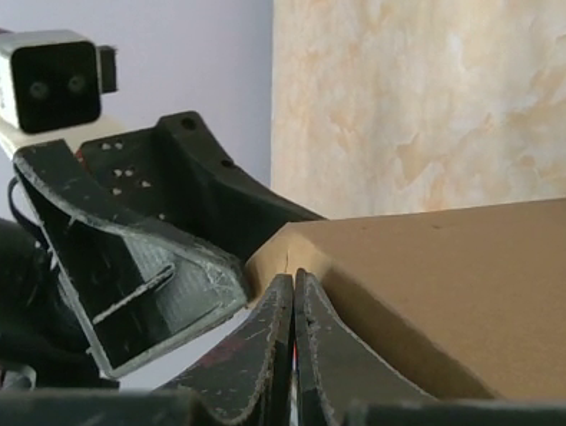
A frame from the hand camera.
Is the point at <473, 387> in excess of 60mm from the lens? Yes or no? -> yes
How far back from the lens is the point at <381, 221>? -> about 17.8cm
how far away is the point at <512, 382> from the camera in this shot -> about 9.5cm
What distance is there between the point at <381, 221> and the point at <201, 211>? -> about 8.1cm
